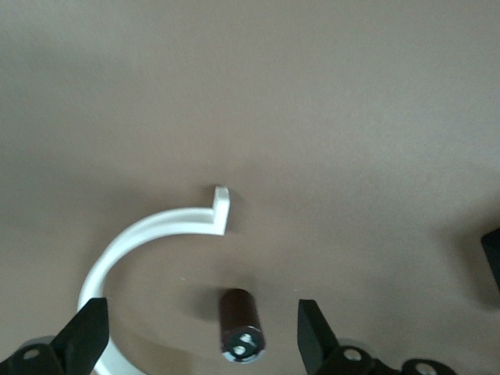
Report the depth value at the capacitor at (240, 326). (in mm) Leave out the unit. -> 217
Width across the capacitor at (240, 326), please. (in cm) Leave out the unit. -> 2.7
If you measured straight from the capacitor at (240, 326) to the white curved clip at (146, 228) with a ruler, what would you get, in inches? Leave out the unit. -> 3.4
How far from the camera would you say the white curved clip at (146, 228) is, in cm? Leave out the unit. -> 21.9
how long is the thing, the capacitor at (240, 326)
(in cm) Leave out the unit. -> 5.1
